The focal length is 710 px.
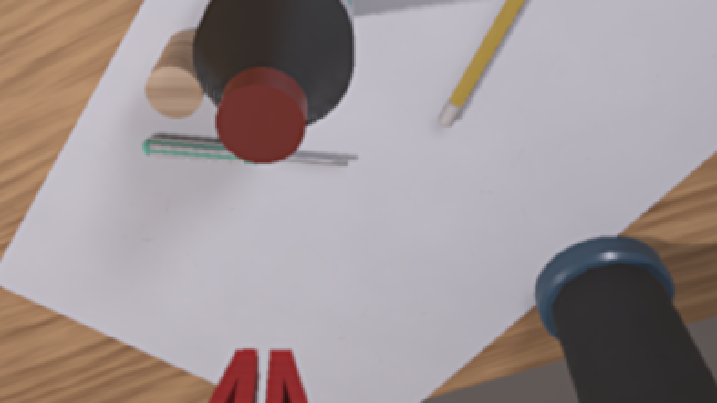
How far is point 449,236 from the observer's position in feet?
1.578

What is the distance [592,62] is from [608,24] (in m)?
0.023

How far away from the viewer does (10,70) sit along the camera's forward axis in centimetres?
40.6

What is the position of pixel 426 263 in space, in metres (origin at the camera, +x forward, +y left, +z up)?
(0.494, -0.047, -0.043)

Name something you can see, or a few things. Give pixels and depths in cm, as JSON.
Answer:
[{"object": "pencil", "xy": [513, 4], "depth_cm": 38.1}, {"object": "cylinder", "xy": [176, 79], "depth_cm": 35.6}, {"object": "screwdriver", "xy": [212, 152], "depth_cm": 42.7}, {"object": "bottle", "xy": [278, 33], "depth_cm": 24.7}]

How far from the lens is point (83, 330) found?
0.528m

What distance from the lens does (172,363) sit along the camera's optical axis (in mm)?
549

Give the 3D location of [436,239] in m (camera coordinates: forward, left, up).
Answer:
(0.482, -0.053, -0.026)

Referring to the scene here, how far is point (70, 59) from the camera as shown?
0.403m

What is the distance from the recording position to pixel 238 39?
248mm

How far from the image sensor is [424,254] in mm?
490

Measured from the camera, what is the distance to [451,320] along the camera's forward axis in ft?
1.724
